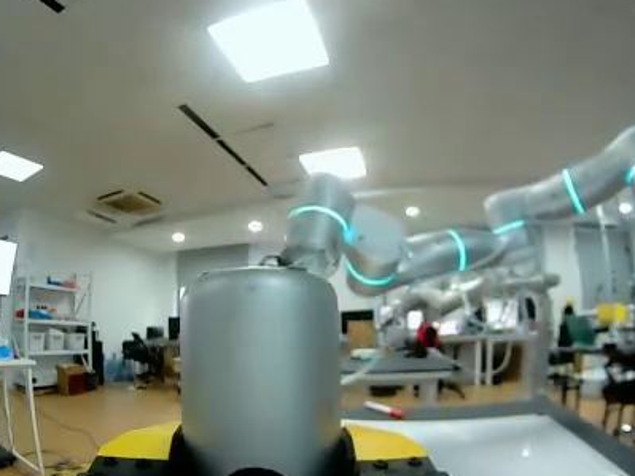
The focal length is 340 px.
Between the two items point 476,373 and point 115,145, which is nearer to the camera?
point 115,145

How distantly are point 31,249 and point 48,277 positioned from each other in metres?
0.509

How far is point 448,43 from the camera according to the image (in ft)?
6.115

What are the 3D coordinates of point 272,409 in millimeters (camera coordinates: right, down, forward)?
(-10, 41, 74)

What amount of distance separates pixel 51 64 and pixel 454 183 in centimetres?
423.7

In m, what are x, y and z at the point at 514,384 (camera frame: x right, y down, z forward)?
(2.737, 1.818, 3.666)

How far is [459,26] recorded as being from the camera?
5.569 feet

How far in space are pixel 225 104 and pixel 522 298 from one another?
2.599 metres

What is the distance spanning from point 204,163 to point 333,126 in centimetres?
138.0

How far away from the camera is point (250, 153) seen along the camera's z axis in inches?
126.66

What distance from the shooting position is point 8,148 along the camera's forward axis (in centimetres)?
215.8

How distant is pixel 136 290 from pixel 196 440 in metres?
5.835

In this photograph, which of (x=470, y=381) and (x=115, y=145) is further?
(x=470, y=381)

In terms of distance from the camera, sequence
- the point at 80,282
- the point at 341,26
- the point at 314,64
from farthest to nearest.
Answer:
the point at 80,282 → the point at 314,64 → the point at 341,26

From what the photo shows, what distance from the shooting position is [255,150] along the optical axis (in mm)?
3158

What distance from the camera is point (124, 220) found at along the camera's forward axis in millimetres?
4524

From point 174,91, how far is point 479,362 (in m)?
4.922

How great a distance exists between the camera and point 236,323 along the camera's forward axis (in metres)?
0.080

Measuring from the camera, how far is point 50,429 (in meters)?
1.823

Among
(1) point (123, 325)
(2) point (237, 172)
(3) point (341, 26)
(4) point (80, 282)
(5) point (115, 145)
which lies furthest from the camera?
(1) point (123, 325)

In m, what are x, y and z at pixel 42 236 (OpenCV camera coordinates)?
(-3.858, -0.163, 3.625)

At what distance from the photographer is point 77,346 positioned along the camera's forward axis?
3651mm
